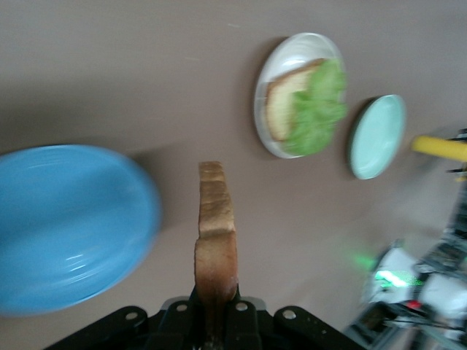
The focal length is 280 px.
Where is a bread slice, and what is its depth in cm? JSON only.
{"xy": [216, 275], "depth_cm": 11.6}
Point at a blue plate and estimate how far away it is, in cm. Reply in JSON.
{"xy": [80, 207], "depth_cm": 33.1}
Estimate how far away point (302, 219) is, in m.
0.629
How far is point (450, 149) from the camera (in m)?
0.781
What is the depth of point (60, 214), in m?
0.320
